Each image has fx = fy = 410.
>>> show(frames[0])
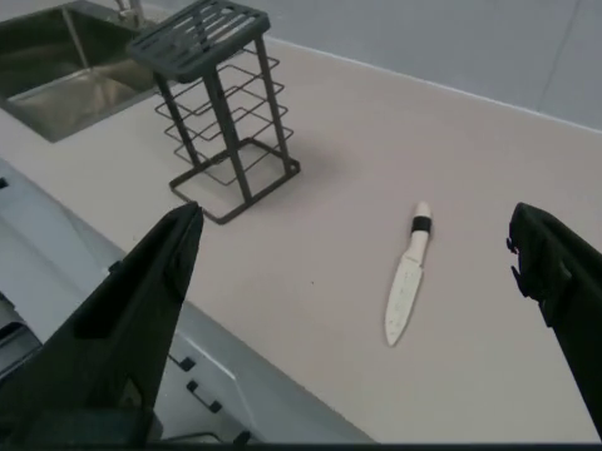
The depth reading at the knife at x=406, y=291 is 0.421 m.
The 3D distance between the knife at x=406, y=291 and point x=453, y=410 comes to 0.121 m.
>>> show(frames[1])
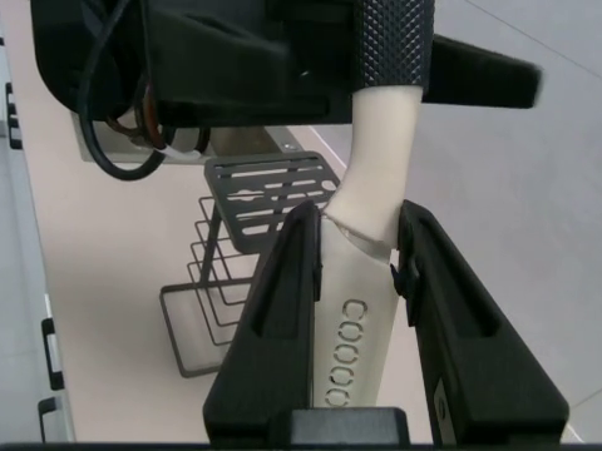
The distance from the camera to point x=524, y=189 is 0.629 m.
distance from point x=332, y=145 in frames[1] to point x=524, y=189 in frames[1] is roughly 0.375 m
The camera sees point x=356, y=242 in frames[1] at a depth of 0.112 m.
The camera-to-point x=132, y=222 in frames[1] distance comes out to 0.541 m.
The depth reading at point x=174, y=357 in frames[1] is 0.431 m.
